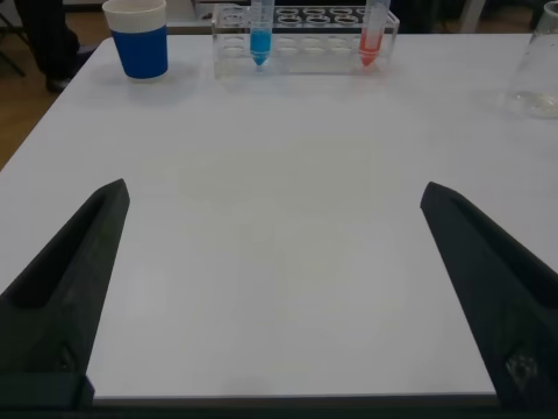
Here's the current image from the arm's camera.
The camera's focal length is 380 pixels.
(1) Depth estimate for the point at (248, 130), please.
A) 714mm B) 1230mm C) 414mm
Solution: C
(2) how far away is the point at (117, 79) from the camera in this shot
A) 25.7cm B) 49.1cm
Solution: B
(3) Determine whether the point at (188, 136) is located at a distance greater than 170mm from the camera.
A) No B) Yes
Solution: B
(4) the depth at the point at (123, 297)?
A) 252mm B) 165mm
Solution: A
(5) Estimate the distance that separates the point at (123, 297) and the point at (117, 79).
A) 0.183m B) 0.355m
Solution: B
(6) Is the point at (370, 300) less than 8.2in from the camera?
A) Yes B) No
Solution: B
